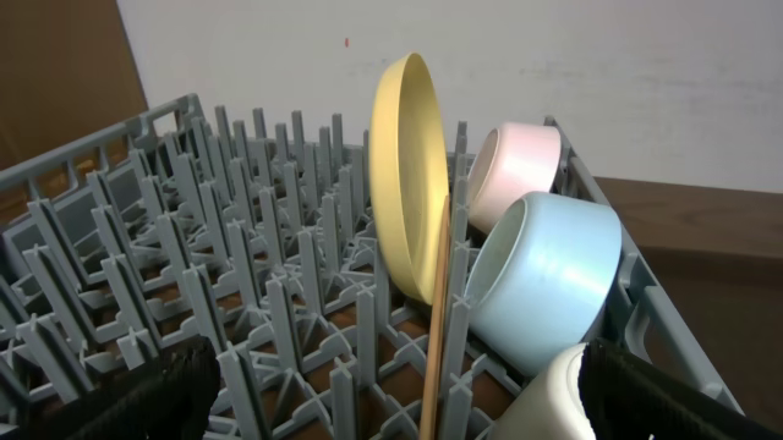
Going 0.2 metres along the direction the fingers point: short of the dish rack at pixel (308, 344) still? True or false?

false

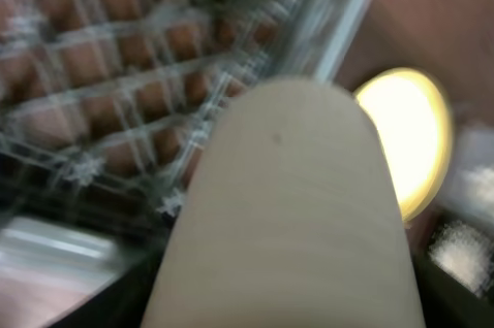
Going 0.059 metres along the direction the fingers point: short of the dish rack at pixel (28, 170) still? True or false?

true

